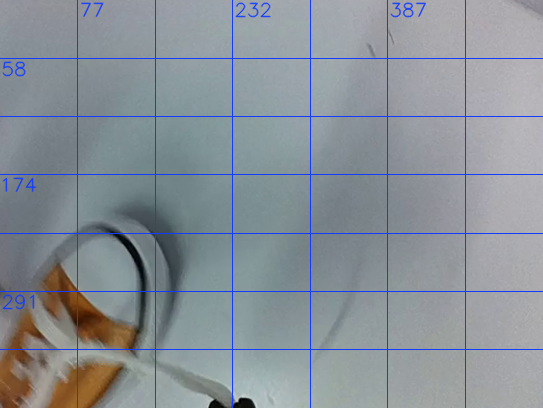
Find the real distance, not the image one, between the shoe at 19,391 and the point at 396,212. Around 27.1 centimetres.
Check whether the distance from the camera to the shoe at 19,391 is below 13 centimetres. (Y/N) N.
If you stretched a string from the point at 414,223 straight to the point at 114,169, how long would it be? Around 21.6 centimetres.
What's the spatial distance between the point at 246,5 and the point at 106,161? Around 17.3 centimetres.
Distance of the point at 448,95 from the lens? Around 25.8 centimetres.
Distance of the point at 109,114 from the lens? Around 28.4 centimetres.
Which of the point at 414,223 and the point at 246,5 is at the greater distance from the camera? The point at 246,5.
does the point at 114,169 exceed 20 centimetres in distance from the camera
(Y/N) Y.
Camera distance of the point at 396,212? Around 24.3 centimetres.
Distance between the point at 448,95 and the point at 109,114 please Around 26.1 centimetres.
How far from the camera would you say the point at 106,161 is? Around 27.4 centimetres.
